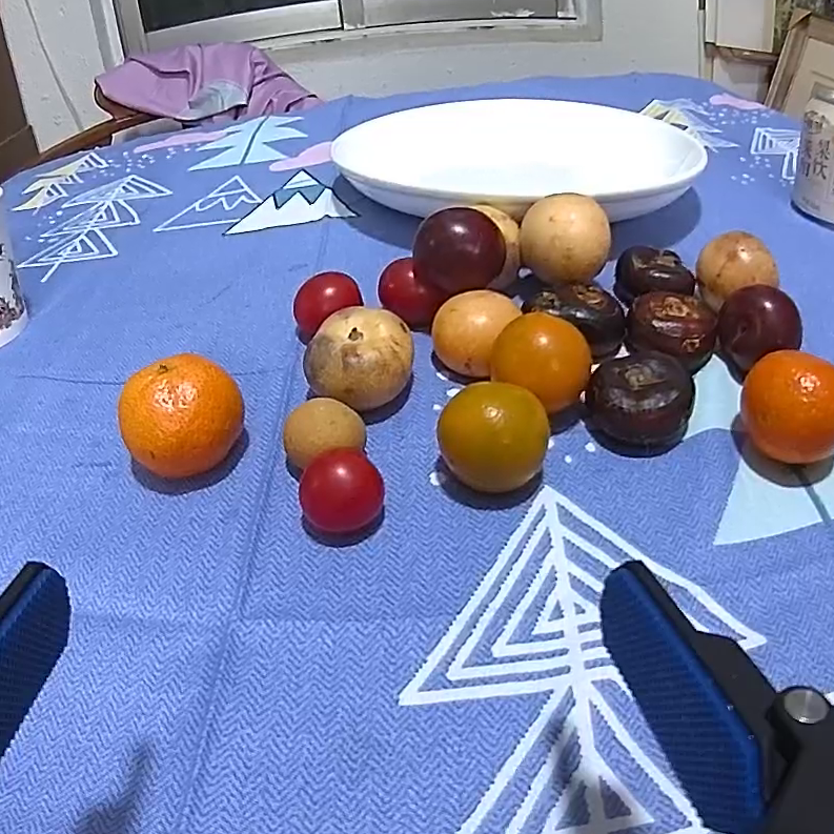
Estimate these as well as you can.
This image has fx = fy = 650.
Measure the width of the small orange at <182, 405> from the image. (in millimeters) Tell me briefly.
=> 46 mm wide.
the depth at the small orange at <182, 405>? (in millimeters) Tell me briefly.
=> 221 mm or so.
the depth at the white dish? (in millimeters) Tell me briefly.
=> The camera is 463 mm from the white dish.
